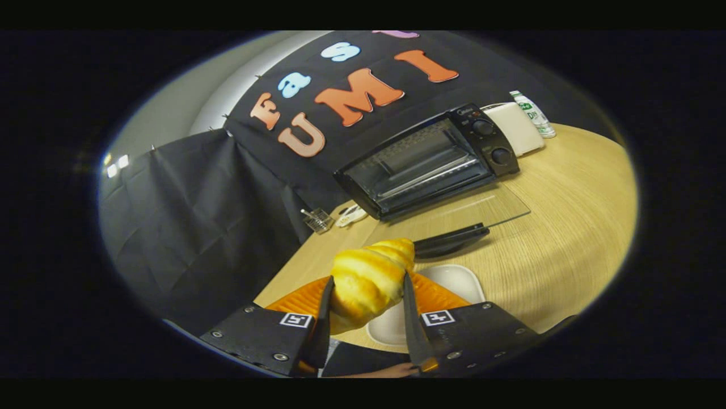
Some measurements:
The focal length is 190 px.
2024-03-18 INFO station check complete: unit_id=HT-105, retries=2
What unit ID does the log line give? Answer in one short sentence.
The unit ID is HT-105.

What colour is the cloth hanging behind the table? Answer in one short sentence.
The cloth is black.

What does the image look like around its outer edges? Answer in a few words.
Dark, with a curved fisheye border.

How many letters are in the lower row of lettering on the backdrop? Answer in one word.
Three

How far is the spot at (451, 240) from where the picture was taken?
232 millimetres

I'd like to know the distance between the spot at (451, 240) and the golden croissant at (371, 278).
154 millimetres

